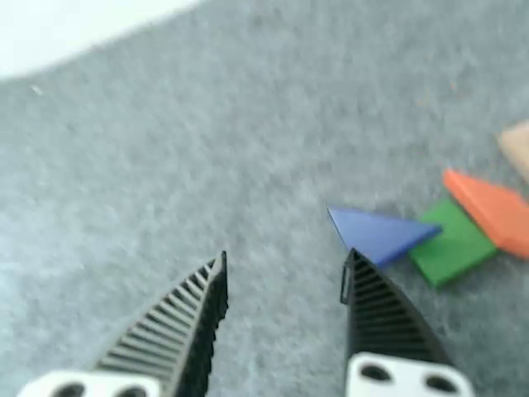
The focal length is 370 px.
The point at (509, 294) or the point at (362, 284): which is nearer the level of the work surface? point at (509, 294)
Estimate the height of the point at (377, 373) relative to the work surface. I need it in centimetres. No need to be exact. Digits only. 13
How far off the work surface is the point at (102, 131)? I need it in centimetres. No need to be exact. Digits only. 0
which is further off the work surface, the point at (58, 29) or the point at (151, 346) point at (151, 346)
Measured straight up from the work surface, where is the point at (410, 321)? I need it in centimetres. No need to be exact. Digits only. 11
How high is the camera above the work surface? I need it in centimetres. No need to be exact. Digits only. 21
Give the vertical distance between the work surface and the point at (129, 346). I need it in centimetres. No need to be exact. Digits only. 14
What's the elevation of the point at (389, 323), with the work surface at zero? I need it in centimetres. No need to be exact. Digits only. 12
